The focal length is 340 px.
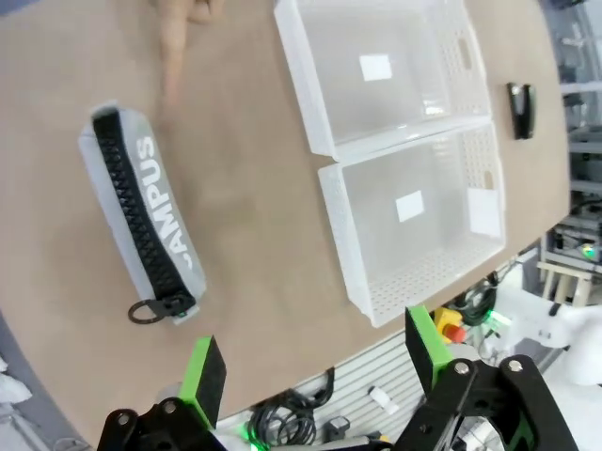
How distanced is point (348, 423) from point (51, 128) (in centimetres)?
77.7

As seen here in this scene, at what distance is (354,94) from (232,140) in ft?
0.639

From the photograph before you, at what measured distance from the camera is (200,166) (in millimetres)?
371

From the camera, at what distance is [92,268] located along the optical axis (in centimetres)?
32.6

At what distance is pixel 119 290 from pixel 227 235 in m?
0.142

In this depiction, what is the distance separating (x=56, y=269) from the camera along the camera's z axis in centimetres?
30.5

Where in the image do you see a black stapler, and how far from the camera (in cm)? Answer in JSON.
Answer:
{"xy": [519, 110], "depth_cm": 54.0}

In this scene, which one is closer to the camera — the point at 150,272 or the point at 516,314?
the point at 150,272

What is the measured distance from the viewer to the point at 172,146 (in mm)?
352

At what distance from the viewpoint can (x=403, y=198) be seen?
519mm

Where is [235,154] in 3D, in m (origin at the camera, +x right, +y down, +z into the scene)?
(-0.070, -0.092, 0.388)

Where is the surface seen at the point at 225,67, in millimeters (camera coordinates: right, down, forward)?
(-82, -195, 365)

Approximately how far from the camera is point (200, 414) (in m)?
0.099

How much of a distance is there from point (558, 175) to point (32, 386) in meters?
1.922

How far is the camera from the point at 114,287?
34.0 cm

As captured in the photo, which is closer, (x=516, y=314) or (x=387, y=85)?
(x=387, y=85)

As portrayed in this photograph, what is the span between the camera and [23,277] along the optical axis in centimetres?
28.4

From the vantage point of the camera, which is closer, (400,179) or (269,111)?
(269,111)
